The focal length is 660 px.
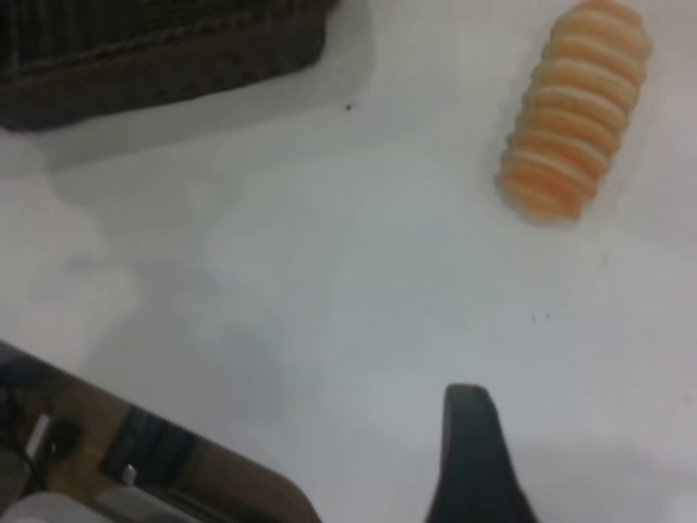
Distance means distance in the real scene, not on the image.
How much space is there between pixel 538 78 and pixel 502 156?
0.051 metres

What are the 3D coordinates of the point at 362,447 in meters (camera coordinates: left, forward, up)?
(-0.011, 0.399, -0.108)

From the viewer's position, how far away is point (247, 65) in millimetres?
450

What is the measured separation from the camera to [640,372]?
15.15 inches

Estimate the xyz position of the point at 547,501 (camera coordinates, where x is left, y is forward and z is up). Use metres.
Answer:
(-0.114, 0.375, -0.132)

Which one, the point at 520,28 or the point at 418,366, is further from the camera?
the point at 520,28

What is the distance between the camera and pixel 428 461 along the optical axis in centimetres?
39.1

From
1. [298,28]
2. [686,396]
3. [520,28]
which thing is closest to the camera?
[686,396]

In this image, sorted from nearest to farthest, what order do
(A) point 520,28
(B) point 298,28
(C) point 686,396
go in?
1. (C) point 686,396
2. (B) point 298,28
3. (A) point 520,28

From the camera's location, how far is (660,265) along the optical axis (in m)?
0.399

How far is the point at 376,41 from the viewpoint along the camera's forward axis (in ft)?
1.554

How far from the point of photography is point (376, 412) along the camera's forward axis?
15.87 inches

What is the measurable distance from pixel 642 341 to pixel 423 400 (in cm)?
13.2

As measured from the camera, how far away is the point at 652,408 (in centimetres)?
37.9

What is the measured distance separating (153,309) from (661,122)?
351 millimetres

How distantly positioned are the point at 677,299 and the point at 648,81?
0.474 ft

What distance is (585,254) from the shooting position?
40.8 cm

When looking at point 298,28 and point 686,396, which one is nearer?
point 686,396

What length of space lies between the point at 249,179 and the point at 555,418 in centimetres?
25.1

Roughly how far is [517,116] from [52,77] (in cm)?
29.1

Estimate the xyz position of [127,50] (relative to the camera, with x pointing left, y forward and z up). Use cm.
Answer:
(12.9, 40.0, 13.0)

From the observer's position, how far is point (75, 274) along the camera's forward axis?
463 millimetres

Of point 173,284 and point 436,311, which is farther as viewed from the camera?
point 173,284
